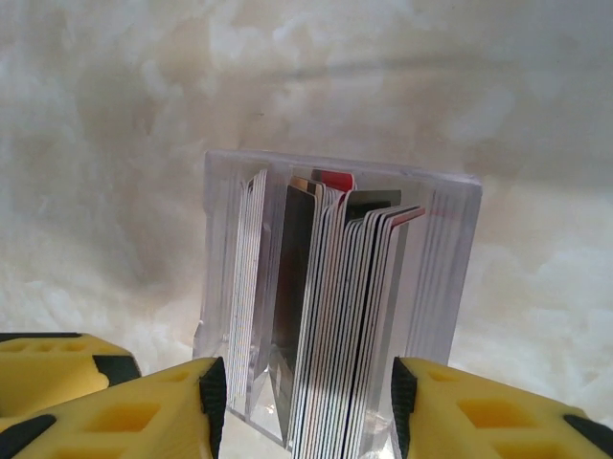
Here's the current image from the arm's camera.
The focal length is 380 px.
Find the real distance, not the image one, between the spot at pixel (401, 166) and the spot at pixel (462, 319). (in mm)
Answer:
The 3D distance between the spot at pixel (401, 166) and the spot at pixel (462, 319) comes to 69 millimeters.
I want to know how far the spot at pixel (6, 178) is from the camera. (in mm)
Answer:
The distance from the camera to the spot at pixel (6, 178) is 287 millimeters.
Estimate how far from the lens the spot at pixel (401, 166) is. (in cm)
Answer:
The spot at pixel (401, 166) appears at a camera distance of 16.0 centimeters.
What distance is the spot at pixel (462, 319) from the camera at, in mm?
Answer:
The distance between the lens and the spot at pixel (462, 319) is 157 millimeters.
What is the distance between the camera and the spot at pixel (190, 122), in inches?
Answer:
Looking through the camera, the spot at pixel (190, 122) is about 8.1 inches away.
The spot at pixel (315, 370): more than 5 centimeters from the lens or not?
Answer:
Yes
